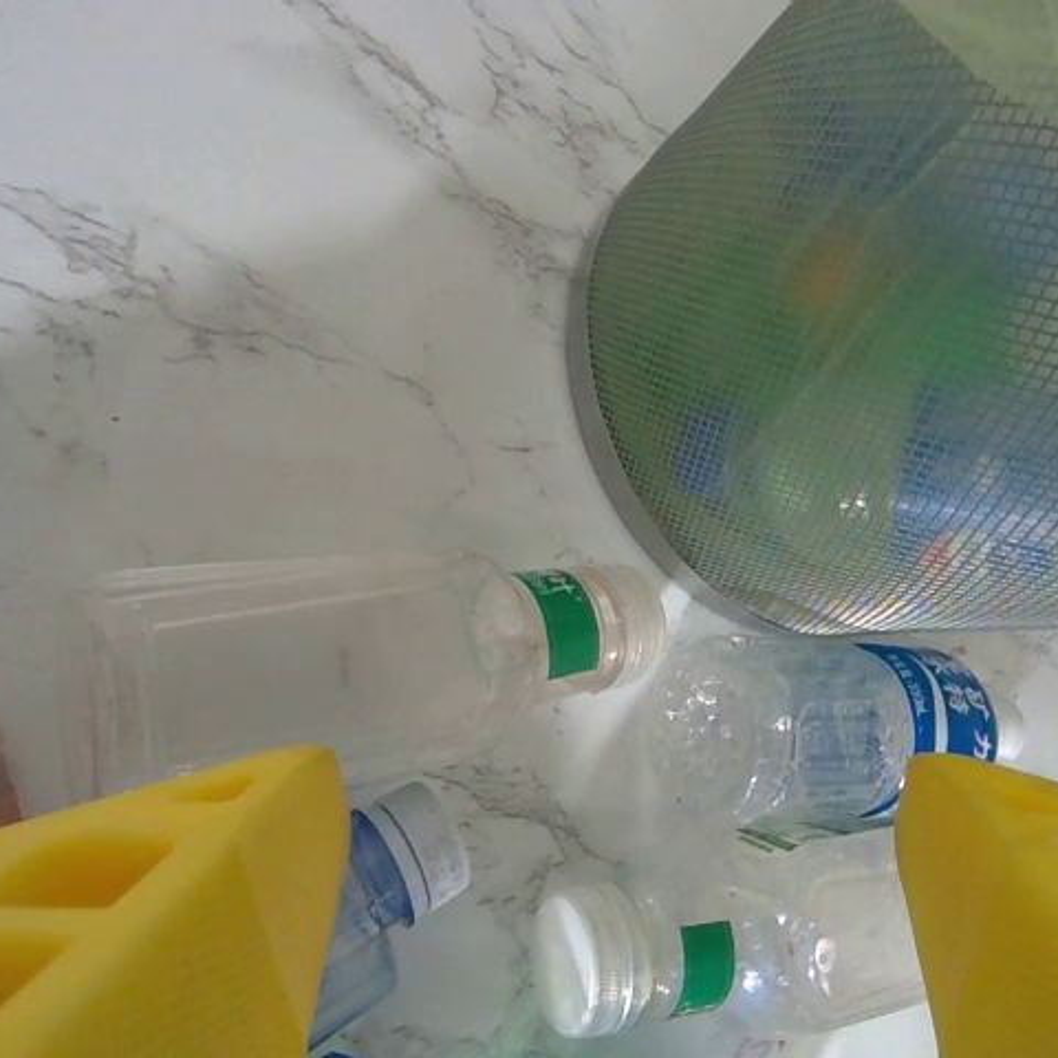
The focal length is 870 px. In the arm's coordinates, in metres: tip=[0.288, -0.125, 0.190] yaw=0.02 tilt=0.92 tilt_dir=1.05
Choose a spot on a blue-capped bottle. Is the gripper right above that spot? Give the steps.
Blue-capped bottle: at (776, 728)
Where the gripper would land: (264, 752)
Offset right in the picture ≈ 0.154 m
Offset up in the picture ≈ 0.008 m
Picture right, in the arm's axes = (cos(yaw), sin(yaw)) = (cos(0.02), sin(0.02)) = (1.000, 0.020)
Picture up, in the arm's axes = (-sin(yaw), cos(yaw)) = (-0.020, 1.000)
Move = offset right * picture right + offset up * picture up = 0.154 * (1.000, 0.020) + 0.008 * (-0.020, 1.000) = (0.154, 0.011) m
New position = tip + move = (0.288, -0.125) + (0.154, 0.011) = (0.442, -0.114) m
Length of the move = sqrt(0.154^2 + 0.011^2) = 0.154 m
Lined up (within 0.02 m)? 0.154 >= 0.02, so no
